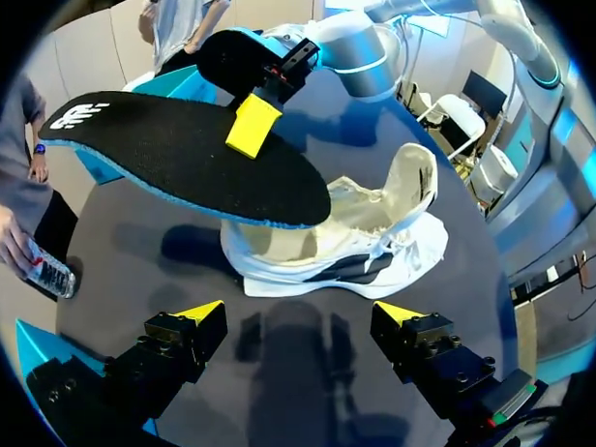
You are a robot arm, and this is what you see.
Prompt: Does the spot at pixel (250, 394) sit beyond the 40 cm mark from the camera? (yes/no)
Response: no

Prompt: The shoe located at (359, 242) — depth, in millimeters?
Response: Looks like 162 mm.

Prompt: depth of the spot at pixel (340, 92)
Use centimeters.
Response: The camera is 58.0 cm from the spot at pixel (340, 92).

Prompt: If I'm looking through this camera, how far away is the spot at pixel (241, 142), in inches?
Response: Around 4.4 in.

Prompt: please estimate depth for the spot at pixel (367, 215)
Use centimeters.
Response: 22.2 cm.

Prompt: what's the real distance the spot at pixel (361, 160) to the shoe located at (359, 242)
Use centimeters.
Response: Close to 27.0 cm.

